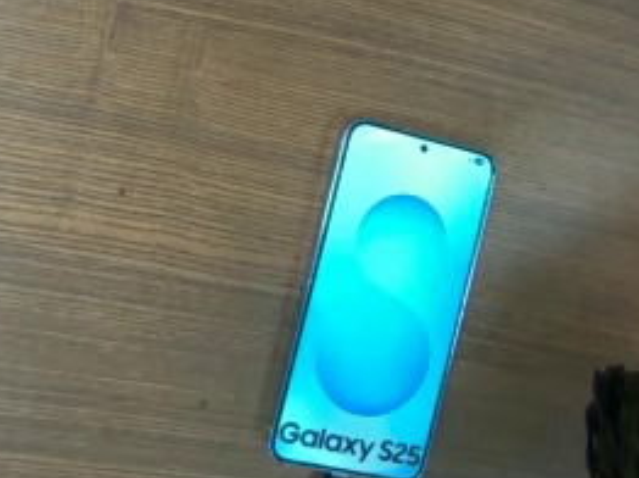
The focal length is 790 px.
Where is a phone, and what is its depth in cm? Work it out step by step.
Location: (410, 198)
Endpoints: (341, 472), (425, 136)
Size in the image = √((425 - 341)² + (472 - 136)²) = 346 px
Actual size ≈ 14.6 cm
Distance from the camera = focal length · actual size / size in the image = 790 · 14.6 / 346 = 33.3 cm
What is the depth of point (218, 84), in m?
0.327
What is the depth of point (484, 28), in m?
0.352
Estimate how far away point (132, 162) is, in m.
0.320
